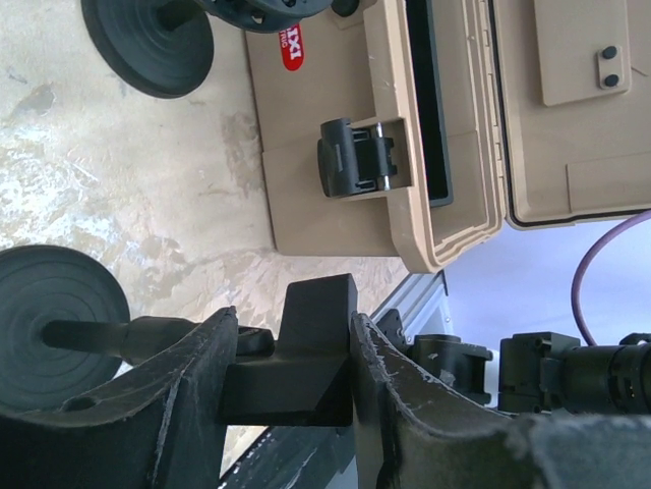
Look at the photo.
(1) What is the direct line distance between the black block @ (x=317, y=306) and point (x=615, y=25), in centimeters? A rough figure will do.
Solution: 50 cm
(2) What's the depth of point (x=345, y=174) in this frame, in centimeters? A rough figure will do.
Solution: 29 cm
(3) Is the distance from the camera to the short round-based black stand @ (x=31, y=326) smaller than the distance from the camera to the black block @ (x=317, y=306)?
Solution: no
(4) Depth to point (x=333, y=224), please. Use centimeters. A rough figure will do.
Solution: 39 cm
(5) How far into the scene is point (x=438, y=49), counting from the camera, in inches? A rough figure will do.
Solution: 20 in
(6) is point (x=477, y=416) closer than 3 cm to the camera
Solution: no
